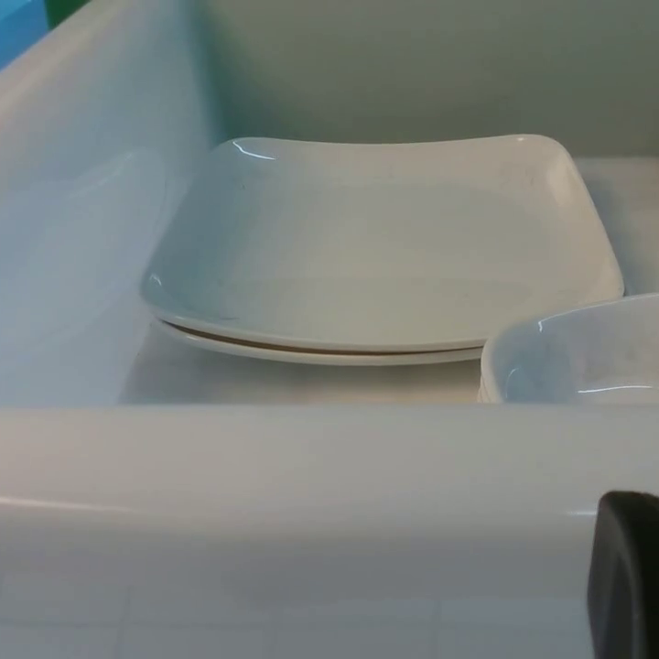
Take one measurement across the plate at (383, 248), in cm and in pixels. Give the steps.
Actual size ≈ 24.1 cm
Edge pixels: (158, 247), (609, 242)
Apparent size = √((609 − 158)² + (247 − 242)²) = 451 px
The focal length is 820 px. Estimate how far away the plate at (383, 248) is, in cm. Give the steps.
Depth = focal length × actual size ÷ apparent size = 820 × 24.1 ÷ 451 = 43.8 cm
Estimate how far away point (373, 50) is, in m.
0.56
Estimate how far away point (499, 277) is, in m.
0.44
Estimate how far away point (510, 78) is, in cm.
56.4
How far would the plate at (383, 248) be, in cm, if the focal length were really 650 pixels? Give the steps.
Depth = focal length × actual size ÷ apparent size = 650 × 24.1 ÷ 451 = 34.7 cm
